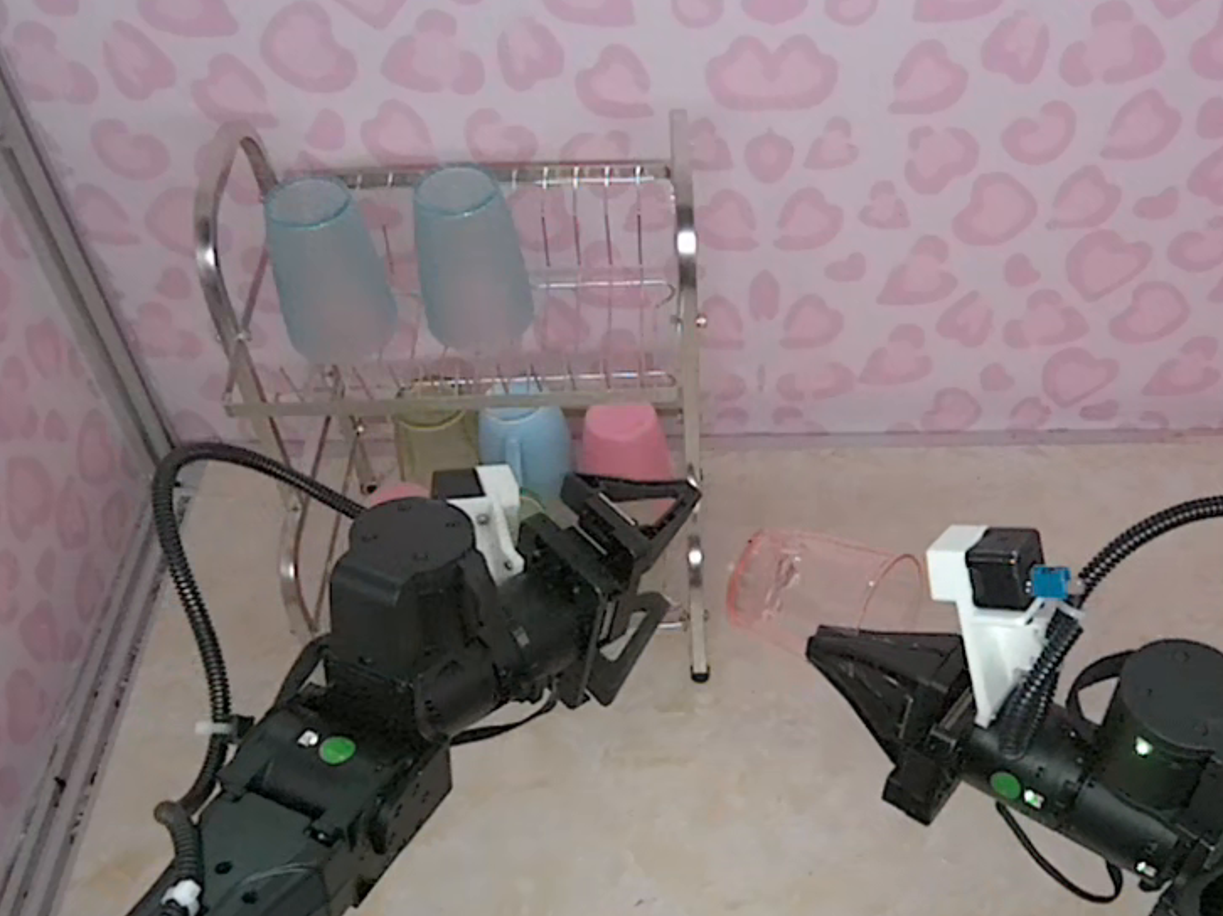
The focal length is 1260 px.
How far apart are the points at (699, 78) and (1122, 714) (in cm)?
65.6
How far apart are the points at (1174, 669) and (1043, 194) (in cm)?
63.5
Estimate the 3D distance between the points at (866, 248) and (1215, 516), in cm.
59.4
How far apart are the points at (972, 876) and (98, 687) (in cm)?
75.9
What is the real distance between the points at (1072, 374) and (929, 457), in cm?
15.6
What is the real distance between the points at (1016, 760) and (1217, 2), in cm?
65.7
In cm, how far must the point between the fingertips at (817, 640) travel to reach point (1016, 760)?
12.6
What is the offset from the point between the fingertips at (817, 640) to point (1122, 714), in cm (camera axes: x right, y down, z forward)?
11.8, 2.2, -13.8
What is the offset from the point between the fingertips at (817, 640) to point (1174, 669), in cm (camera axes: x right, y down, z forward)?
14.2, 0.3, -13.4
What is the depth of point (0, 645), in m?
1.016
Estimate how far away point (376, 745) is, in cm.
56.6
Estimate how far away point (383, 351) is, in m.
0.913
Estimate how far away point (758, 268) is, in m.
1.114
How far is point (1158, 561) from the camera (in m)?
0.570
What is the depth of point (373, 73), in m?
0.974
